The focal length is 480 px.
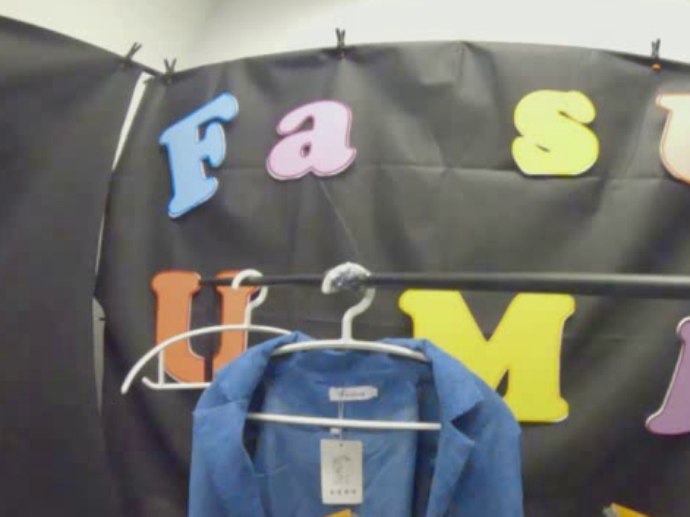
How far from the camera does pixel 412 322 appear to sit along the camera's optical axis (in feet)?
3.085

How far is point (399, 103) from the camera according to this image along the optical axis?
1.111 metres

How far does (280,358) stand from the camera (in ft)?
1.774

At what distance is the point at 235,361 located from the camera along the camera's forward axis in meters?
0.521

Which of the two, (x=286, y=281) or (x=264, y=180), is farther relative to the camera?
(x=264, y=180)

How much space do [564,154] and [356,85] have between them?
54.8 cm

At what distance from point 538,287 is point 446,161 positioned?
757 millimetres

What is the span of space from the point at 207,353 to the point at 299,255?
32.1 centimetres

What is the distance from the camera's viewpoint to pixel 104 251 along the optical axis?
119.9 centimetres

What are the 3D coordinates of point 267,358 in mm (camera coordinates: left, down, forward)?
(92, 124, 526)

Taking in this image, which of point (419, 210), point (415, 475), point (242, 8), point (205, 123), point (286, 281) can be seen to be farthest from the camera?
point (242, 8)

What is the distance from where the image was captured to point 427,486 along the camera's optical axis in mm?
489

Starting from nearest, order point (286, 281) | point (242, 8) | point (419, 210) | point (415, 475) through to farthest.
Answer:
point (415, 475), point (286, 281), point (419, 210), point (242, 8)

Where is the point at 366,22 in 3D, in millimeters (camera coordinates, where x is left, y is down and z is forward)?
(-11, -878, 1379)

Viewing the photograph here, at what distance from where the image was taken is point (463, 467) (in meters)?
0.420

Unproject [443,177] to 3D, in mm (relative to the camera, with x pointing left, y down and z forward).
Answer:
(-210, -207, 1027)

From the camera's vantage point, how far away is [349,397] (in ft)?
1.706

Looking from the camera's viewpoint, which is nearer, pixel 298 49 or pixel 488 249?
pixel 488 249

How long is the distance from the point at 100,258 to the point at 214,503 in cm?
96.6

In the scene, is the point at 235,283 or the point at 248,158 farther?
the point at 248,158

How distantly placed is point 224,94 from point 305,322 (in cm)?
77.1

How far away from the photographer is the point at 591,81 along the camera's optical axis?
0.992m

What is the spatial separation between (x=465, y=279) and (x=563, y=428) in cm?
65.0
